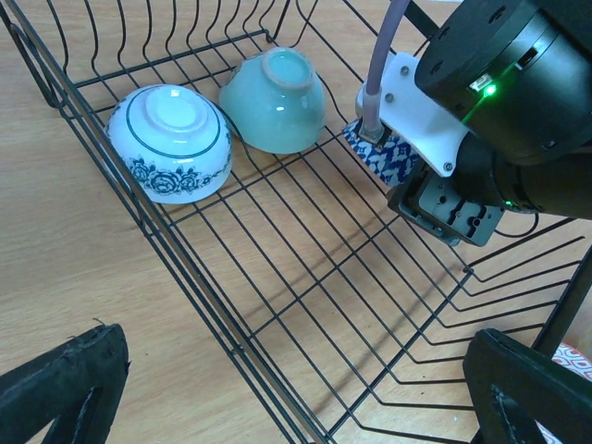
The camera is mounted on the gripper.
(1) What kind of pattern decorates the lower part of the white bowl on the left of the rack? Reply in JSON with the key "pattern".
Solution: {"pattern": "blue floral"}
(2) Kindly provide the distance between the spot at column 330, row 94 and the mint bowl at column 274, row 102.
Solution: ~14.9 cm
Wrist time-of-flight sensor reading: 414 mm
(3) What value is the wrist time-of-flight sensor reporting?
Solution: The wrist time-of-flight sensor is reporting 414 mm.
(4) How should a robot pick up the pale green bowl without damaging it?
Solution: Grip the rim gently, lift slowly
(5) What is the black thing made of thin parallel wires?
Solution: A wire dish rack
